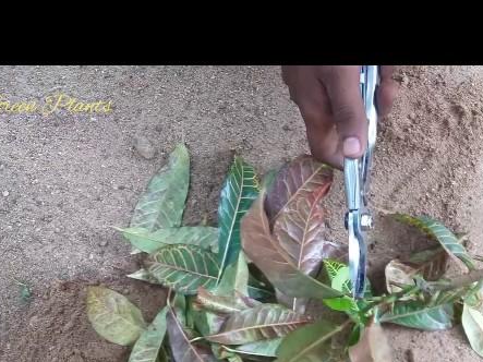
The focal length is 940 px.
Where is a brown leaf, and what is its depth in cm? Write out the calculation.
Location: (258, 325)
Endpoints: (206, 338), (306, 316)
Span in the image = sqrt((306 - 206)**2 + (338 - 316)**2) = 102 px
True span ~ 8.7 cm
Distance = focal length * true span / span in the image = 940 * 8.7 / 102 = 80.2 cm
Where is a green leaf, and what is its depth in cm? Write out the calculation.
Location: (234, 210)
Endpoints: (219, 279), (242, 159)
Span in the image = sqrt((242 - 219)**2 + (279 - 159)**2) = 122 px
True span ~ 11.0 cm
Distance = focal length * true span / span in the image = 940 * 11.0 / 122 = 84.8 cm
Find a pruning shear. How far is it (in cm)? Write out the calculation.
Location: (360, 183)
Endpoints: (353, 294), (369, 65)
Span in the image = sqrt((369 - 353)**2 + (294 - 65)**2) = 230 px
True span ~ 19.2 cm
Distance = focal length * true span / span in the image = 940 * 19.2 / 230 = 78.5 cm
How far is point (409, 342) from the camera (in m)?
0.830
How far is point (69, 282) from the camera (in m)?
0.862
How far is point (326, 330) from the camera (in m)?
0.710
